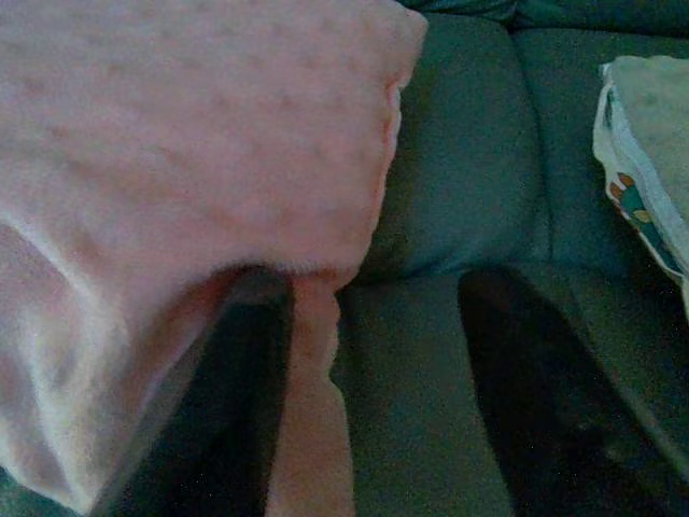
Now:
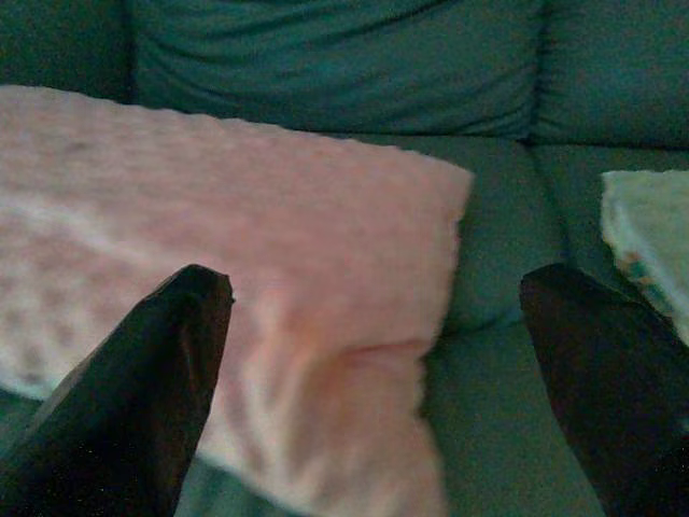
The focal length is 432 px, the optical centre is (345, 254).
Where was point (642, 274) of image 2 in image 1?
[639, 207]
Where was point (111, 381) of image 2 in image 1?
on the gripper
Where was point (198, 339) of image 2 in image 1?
on the gripper
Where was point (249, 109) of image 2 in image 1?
out of view
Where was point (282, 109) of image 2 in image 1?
out of view
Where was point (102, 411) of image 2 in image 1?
on the gripper
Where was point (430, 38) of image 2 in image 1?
out of view
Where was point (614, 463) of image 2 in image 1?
on the gripper
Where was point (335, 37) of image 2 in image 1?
out of view
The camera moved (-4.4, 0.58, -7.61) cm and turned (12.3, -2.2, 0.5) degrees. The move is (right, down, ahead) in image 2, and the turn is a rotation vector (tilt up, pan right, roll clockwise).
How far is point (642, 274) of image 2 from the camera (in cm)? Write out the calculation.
Match in image 1: (639, 207)
Lens distortion: small
With the camera's turn undone = (639, 207) rotated by (-12.3, 2.2, -0.5) degrees = (664, 297)
Parallax in y = 297 - 274 = 23 px
Pixels from centre = 297 - 254 = 43 px
Depth = (focal length * move down - pixels from centre * move ahead) / parallax = (432 * 0.58 - 43 * (-7.61)) / 23 = (250.56 - (-327.23)) / 23 = 577.79 / 23 = 25.1 cm
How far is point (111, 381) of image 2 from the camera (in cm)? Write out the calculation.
Match in image 1: it moves with the camera, so can't triangulate
Depth: about 5.9 cm
